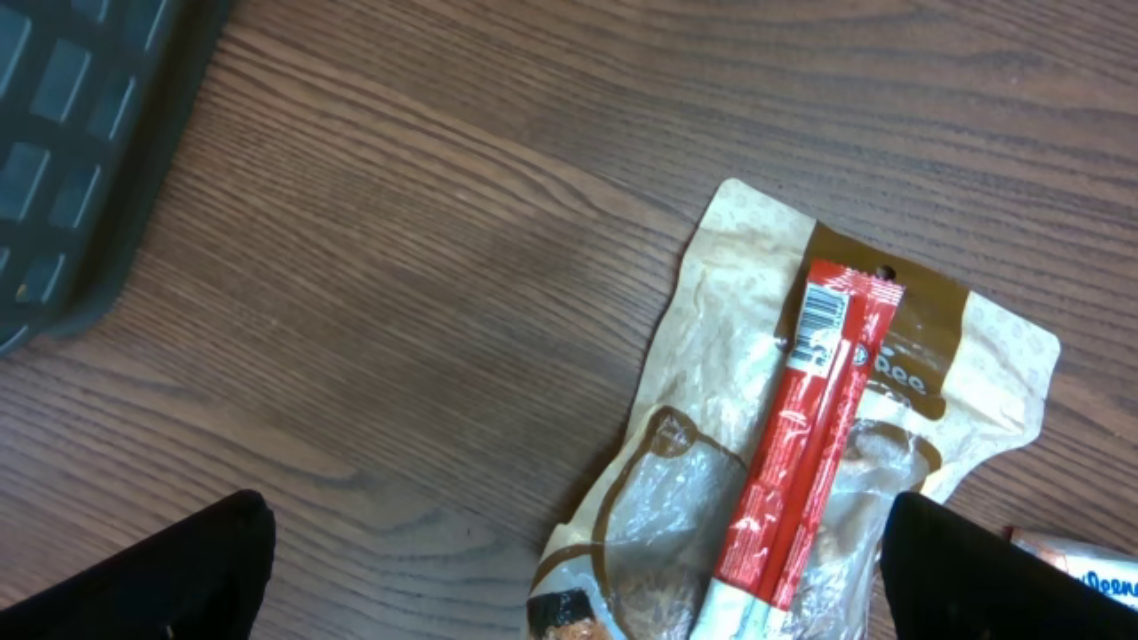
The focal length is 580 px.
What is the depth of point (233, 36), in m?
0.266
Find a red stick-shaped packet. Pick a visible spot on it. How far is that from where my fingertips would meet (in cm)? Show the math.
Where the fingertips would meet: at (565, 526), depth ≈ 9.5 cm
Red stick-shaped packet: at (850, 301), depth ≈ 21.2 cm
Forward = object depth − fingertip depth = 21.2 − 9.5 = 11.7 cm
Right of the fingertips ≈ 10.4 cm
Down from the fingertips ≈ -4.1 cm
Straight-line distance = √(forward² + right² + down²) = √(11.7² + 10.4² + (-4.1)²) = 16.2 cm
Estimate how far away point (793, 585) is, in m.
0.205
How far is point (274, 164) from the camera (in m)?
0.263
